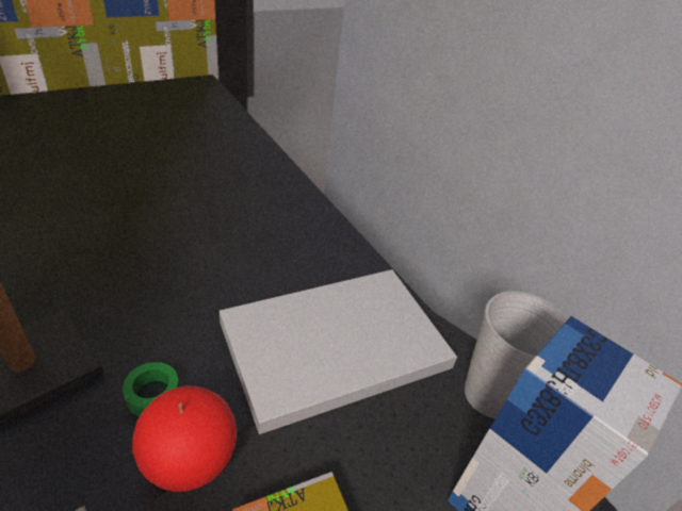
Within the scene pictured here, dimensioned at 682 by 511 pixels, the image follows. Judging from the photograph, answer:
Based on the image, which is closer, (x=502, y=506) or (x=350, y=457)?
(x=502, y=506)

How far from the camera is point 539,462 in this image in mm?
326

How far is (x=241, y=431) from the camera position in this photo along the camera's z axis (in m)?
0.451

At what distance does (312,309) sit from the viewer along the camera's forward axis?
1.793 feet

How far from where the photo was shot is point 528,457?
0.332 meters

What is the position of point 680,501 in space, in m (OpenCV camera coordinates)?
(0.994, 0.723, 1.443)

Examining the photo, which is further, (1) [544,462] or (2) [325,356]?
(2) [325,356]

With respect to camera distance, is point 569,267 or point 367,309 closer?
point 367,309

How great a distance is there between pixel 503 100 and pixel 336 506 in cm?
69.4

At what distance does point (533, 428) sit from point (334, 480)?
0.168 m

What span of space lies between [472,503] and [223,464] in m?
0.203

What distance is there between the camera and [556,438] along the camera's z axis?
1.006ft

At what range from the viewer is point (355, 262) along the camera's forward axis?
64.8 cm

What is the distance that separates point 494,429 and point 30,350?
16.24 inches

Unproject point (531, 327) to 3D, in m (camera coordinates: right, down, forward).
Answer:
(0.186, 0.070, 0.482)

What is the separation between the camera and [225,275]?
0.603 meters

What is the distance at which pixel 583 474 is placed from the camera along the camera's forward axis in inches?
11.96

